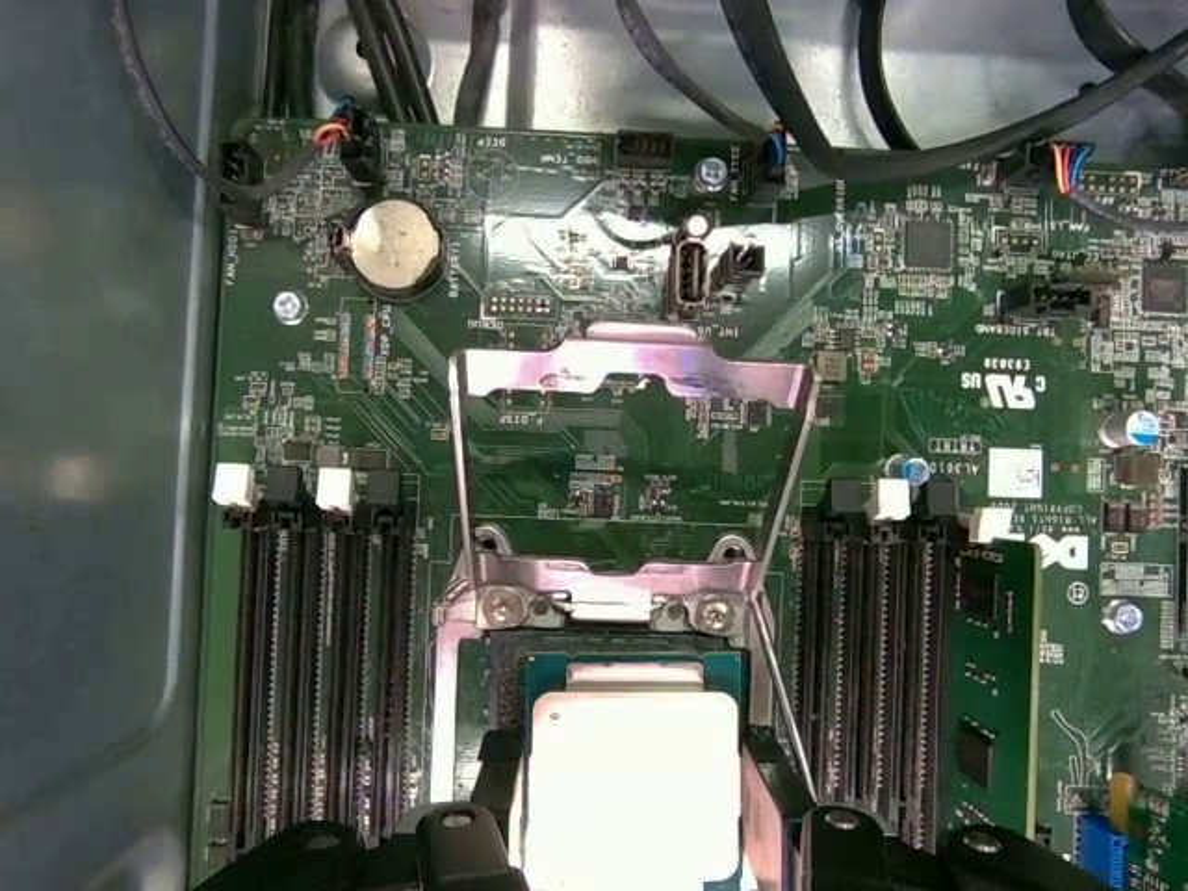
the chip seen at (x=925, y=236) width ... 1.1 centimetres
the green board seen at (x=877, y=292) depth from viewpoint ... 17.1 centimetres
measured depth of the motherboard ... 17.1 centimetres
